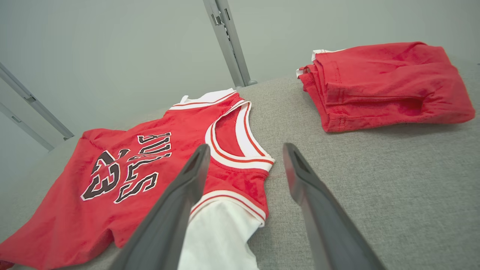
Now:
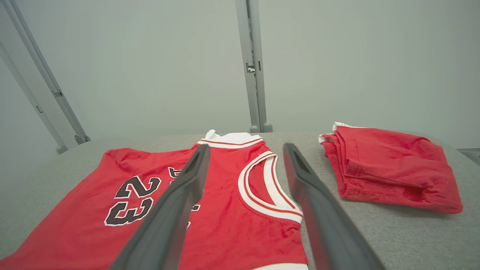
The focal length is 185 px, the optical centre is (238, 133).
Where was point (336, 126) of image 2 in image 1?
[315, 55]
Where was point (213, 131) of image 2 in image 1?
[186, 97]
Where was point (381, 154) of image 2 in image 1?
[368, 70]
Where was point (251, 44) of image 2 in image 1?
out of view
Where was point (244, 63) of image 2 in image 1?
[210, 15]
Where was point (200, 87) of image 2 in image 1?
[170, 55]
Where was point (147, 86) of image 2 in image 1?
[114, 67]
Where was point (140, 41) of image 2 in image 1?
[90, 18]
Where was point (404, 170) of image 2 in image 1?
[396, 81]
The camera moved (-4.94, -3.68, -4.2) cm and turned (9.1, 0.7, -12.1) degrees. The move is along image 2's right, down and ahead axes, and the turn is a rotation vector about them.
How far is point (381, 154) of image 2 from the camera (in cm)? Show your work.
Same point in image 1: (368, 70)
Lens distortion: small
With the camera's turn undone = (368, 70) rotated by (-9.1, -0.7, 12.1) degrees = (368, 128)
Disparity in y = 128 - 154 = -26 px
Pixels from centre = 128 - 133 = -5 px
Depth = (focal length * move down - pixels from centre * move ahead) / disparity = (185 * (-3.68) - (-5) * (-4.2)) / (-26) = (-680.8 - 21) / (-26) = -701.8 / (-26) = 27.0 cm
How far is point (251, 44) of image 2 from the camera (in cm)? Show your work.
Same point in image 1: out of view, so can't triangulate
Depth by eye: about 65.3 cm
